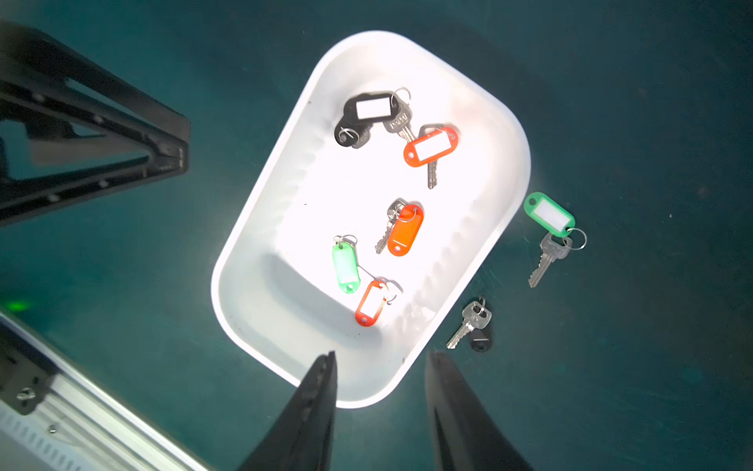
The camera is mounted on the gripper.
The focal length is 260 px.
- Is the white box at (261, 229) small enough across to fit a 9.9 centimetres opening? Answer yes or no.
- No
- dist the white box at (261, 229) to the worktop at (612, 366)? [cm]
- 34.8 centimetres
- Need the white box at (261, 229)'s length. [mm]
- 247 millimetres
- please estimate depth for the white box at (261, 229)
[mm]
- 226 millimetres
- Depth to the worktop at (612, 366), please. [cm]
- 25.2 centimetres
